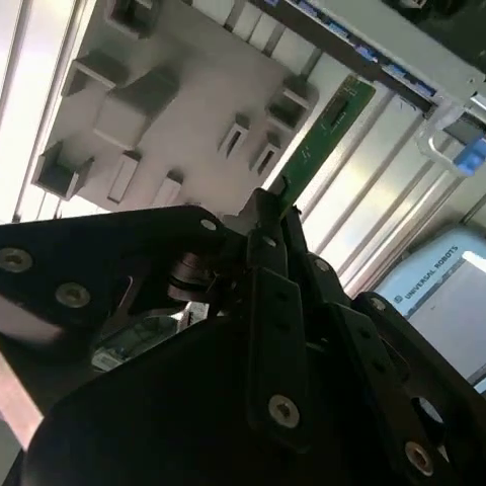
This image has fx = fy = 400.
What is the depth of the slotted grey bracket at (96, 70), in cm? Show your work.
Physical span ≈ 5.2 cm
Opposite edges: (67, 75), (124, 66)
Span in the image = √((124 - 67)² + (75 - 66)²) = 58 px
Distance = focal length · physical span / span in the image = 400 · 5.2 / 58 = 35.9 cm
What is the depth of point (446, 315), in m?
0.474
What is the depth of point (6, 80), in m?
0.370
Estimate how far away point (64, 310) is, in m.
0.070
